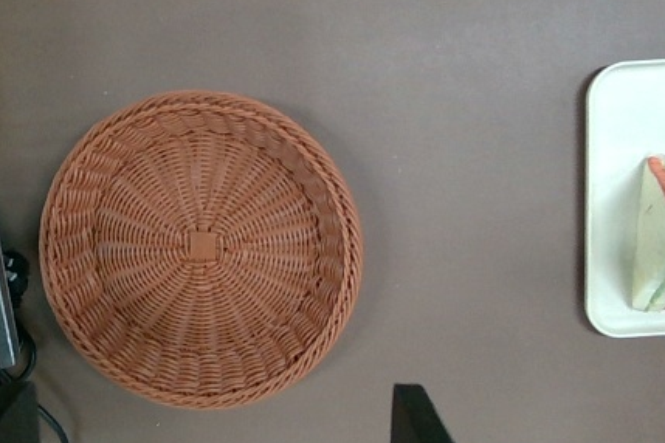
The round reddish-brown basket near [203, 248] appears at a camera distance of 57 centimetres.
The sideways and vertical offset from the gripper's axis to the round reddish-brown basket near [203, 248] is 4 centimetres to the left and 6 centimetres down.
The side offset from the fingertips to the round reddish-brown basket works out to 4 centimetres to the left.
